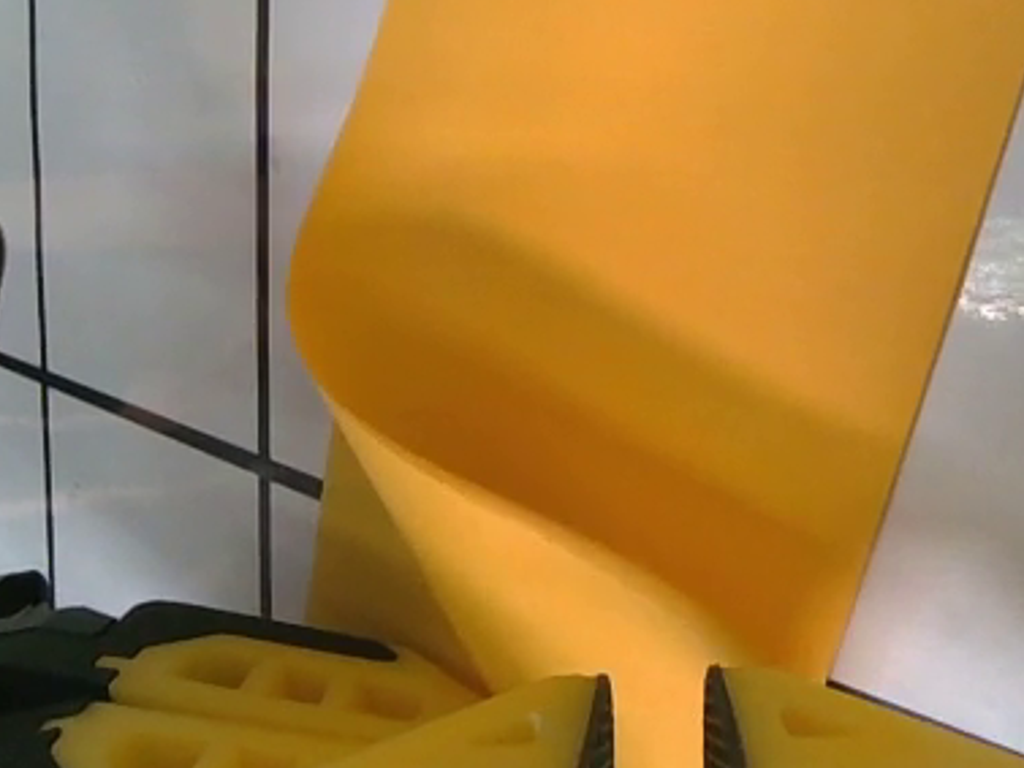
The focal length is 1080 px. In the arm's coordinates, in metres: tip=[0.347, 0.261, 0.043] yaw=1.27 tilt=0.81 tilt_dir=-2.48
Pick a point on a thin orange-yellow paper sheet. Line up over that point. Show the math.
Thin orange-yellow paper sheet: at (642, 226)
Spot straight below the gripper: (846, 637)
Offset right in the image ~ -0.027 m
Offset up in the image ~ 0.046 m
Image right, in the arm's axes = (cos(yaw), sin(yaw)) = (cos(1.27), sin(1.27)) = (0.296, 0.955)
Image up, in the arm's axes = (-sin(yaw), cos(yaw)) = (-0.955, 0.296)
Move = offset right * image right + offset up * image up = -0.027 * (0.296, 0.955) + 0.046 * (-0.955, 0.296) = (-0.052, -0.012) m
Goal = tip + move = (0.347, 0.261) + (-0.052, -0.012) = (0.295, 0.249) m
Distance to move = sqrt((-0.052)**2 + (-0.012)**2) = 0.053 m
Lined up already (within 0.02 m)? 0.053 >= 0.02, so no
